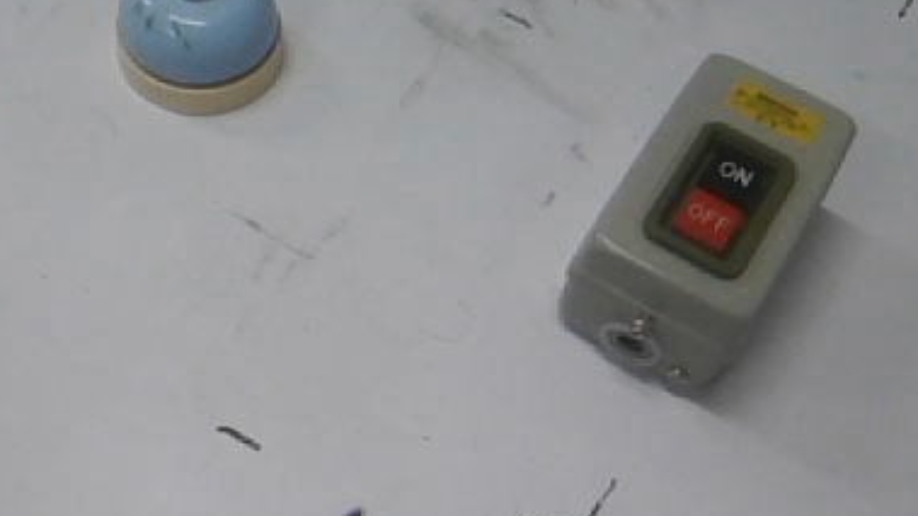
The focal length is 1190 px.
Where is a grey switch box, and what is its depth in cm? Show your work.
Pixel: (679, 260)
Edge pixels: (624, 364), (778, 80)
Size in pixels = √((778 - 624)² + (364 - 80)²) = 323 px
Physical size ≈ 10.7 cm
Distance = focal length × physical size / size in pixels = 1190 × 10.7 / 323 = 39.4 cm
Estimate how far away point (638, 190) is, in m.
0.375
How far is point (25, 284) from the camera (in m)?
0.405
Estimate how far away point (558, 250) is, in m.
0.424
